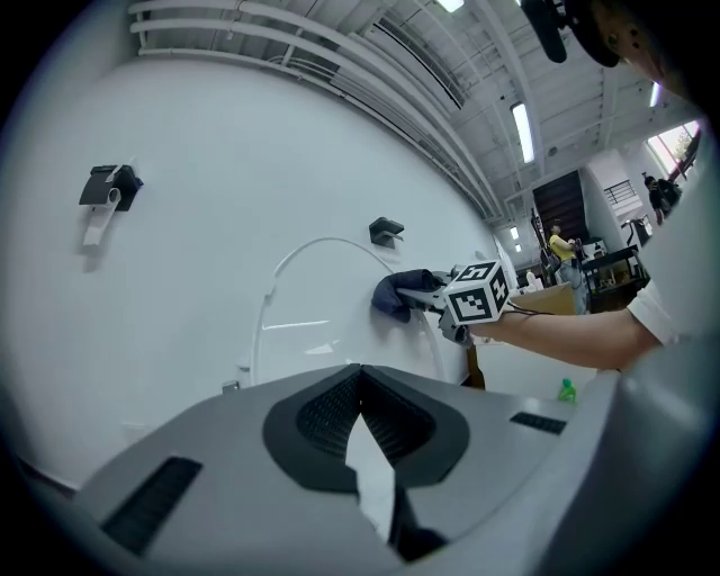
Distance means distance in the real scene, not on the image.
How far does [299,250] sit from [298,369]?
186 mm

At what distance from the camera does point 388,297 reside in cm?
32.2

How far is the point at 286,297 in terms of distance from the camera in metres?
0.230

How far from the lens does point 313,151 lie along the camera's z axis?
2.405ft

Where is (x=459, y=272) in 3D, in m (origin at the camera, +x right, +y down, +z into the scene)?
(0.168, -0.018, 0.256)

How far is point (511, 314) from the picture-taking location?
21.7cm

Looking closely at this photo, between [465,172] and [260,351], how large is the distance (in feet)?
9.873

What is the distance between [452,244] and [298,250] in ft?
5.244

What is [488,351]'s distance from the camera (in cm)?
72.4

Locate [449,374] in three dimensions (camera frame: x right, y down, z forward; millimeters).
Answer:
(568, 565, 911)

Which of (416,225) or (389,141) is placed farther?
(389,141)

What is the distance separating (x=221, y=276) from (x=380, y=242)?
0.671 m

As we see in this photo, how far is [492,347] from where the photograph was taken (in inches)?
27.99

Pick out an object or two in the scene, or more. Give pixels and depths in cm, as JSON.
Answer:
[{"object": "lid", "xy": [326, 304], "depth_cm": 27.2}, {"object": "cloth", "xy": [384, 295], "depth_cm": 32.4}]

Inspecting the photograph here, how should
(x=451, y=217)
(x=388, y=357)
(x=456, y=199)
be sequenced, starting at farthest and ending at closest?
(x=456, y=199) > (x=451, y=217) > (x=388, y=357)

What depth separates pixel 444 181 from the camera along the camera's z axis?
2075 mm

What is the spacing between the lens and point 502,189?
8.723 ft

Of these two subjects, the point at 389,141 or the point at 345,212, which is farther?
the point at 389,141
